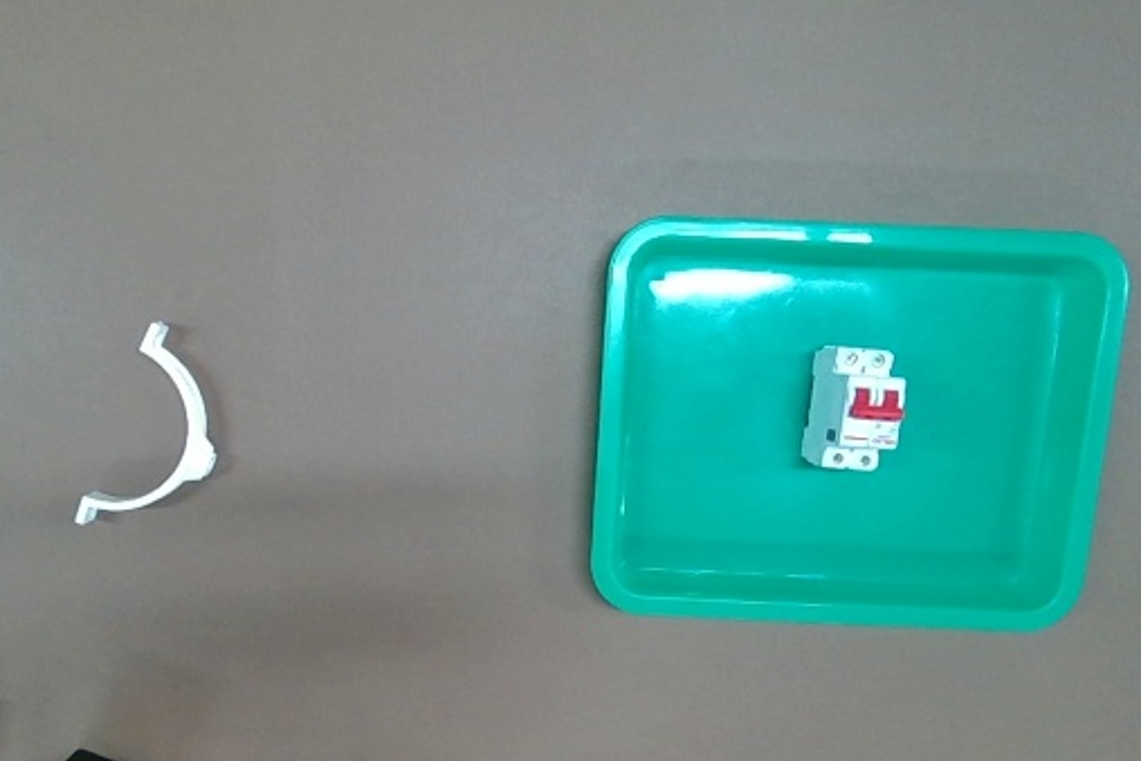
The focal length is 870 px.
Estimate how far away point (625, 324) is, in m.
0.568
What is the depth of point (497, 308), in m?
0.594
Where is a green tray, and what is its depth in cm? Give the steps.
Location: (964, 533)
Edge pixels: (600, 412), (1105, 435)
Apparent size = √((1105 - 600)² + (435 - 412)²) = 506 px
True size ≈ 33.2 cm
Depth = focal length · true size / apparent size = 870 · 33.2 / 506 = 57.1 cm
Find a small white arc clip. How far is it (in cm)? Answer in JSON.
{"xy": [194, 465], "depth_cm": 60.3}
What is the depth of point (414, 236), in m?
0.587
